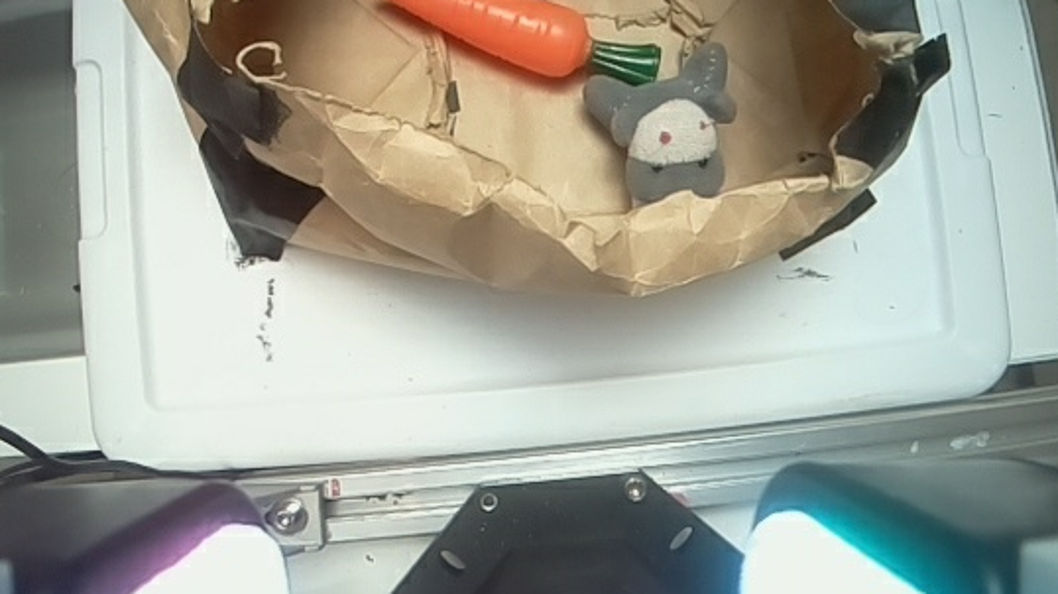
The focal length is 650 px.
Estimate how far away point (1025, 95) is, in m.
0.289
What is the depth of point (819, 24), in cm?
25.8
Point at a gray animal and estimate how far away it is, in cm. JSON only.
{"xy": [677, 120], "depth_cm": 23.8}
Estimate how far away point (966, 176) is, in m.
0.286
